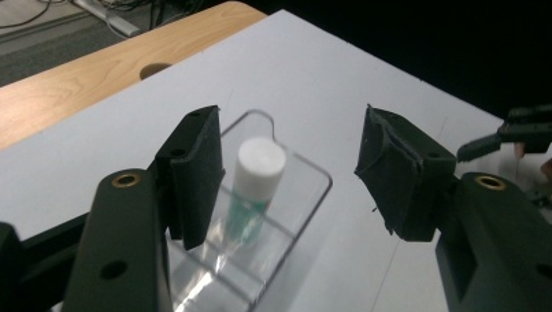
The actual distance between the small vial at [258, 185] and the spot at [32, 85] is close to 286 millimetres.
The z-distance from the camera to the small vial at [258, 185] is 191 millimetres.
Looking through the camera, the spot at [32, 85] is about 306 millimetres away.
